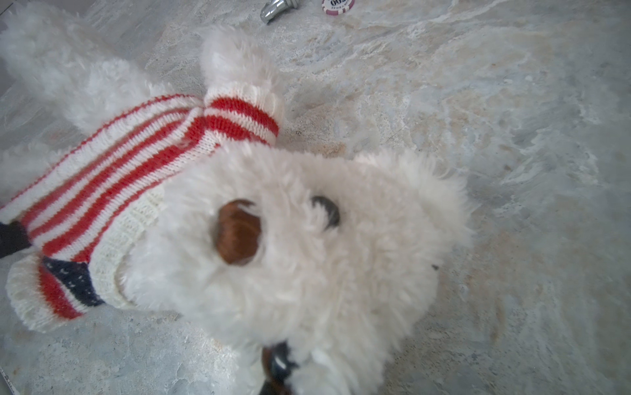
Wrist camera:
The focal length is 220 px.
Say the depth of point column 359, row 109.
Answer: Somewhere near 8.7 in.
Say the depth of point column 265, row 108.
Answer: Somewhere near 5.2 in.
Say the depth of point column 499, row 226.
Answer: Somewhere near 6.4 in.
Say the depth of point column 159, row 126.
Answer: Somewhere near 5.0 in.
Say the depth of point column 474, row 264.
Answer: Somewhere near 6.2 in.
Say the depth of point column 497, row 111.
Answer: Somewhere near 7.5 in.
